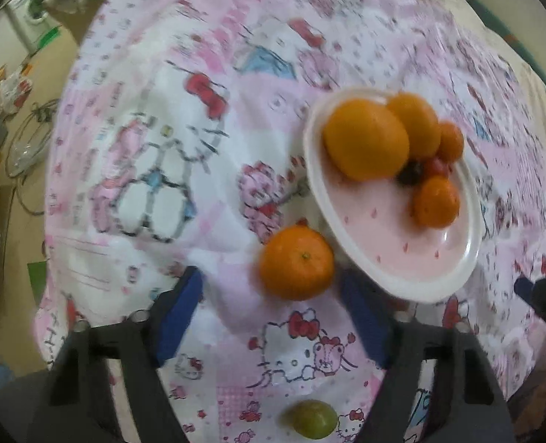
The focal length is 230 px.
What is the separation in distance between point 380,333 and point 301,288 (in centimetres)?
5.7

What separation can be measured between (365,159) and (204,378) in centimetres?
17.2

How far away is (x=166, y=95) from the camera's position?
0.432ft

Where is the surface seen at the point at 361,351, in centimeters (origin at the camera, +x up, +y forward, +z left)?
(-9.8, 14.1, -6.6)

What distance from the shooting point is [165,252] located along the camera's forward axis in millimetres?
121

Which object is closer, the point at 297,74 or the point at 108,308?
the point at 108,308

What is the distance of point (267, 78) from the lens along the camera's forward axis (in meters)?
0.17

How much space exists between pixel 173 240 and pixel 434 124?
0.21 meters

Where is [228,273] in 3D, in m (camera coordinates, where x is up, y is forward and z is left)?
(-0.031, 0.130, 0.026)

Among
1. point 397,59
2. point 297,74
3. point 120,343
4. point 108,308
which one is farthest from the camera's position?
point 397,59

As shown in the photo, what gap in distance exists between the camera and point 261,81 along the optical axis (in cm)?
16.4

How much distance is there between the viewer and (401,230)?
0.17 meters

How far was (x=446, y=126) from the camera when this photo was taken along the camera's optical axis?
0.512ft

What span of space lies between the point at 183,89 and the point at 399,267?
0.20 m

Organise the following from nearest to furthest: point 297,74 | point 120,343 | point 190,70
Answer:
point 120,343 < point 190,70 < point 297,74

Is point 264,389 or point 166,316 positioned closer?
point 166,316

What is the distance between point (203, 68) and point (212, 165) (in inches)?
3.71

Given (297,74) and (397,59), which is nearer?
(297,74)

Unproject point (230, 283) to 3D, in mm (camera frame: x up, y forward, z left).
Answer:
(-37, 131, 25)

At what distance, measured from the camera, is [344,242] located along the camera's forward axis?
125mm

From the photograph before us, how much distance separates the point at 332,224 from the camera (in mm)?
127

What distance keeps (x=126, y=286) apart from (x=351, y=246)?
5.42 inches

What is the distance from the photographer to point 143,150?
12.8 centimetres
